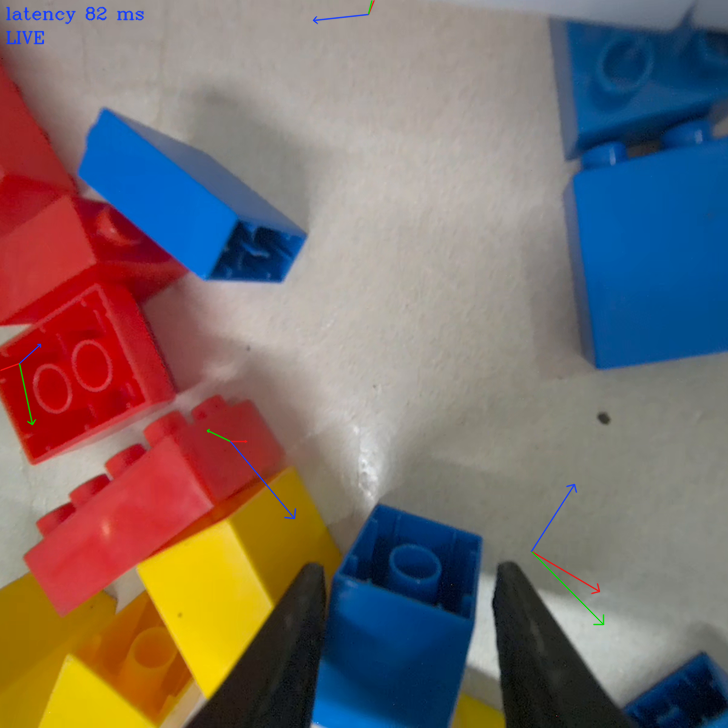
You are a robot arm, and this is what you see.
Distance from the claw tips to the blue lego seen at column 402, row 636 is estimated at 0.009 m.
